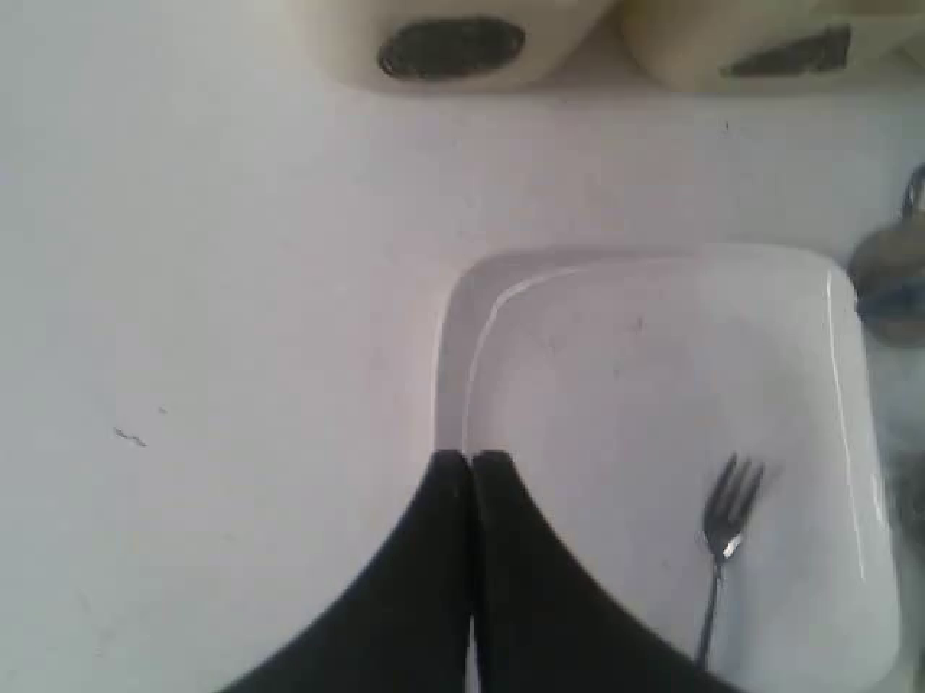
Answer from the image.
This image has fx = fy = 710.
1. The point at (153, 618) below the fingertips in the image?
Yes.
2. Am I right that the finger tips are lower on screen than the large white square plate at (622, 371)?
Yes.
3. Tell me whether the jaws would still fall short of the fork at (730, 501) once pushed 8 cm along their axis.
Yes.
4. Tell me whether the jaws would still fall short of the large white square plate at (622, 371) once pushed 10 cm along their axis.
Yes.
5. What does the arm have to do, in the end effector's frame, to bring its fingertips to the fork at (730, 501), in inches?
The fingertips will meet the fork at (730, 501) after a gripper-frame move of 5.3 in to the right, 5.6 in down and 8.0 in forward.
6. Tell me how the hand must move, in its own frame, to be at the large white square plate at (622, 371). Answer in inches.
It's 3.2 in to the right, 3.3 in down and 9.1 in forward in the gripper's frame.
